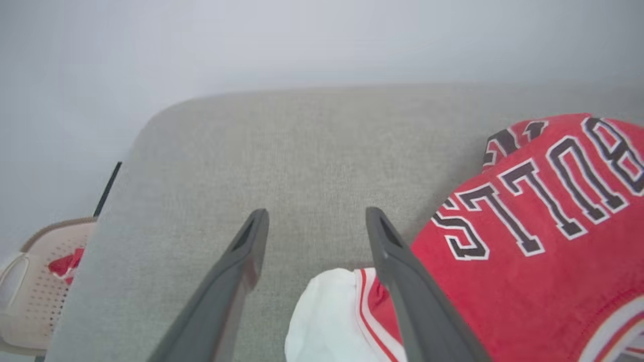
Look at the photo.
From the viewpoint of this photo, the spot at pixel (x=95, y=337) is 20.1 cm away.
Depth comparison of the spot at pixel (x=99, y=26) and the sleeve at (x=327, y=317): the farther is the spot at pixel (x=99, y=26).
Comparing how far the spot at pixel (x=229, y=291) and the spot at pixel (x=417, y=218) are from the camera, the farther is the spot at pixel (x=417, y=218).
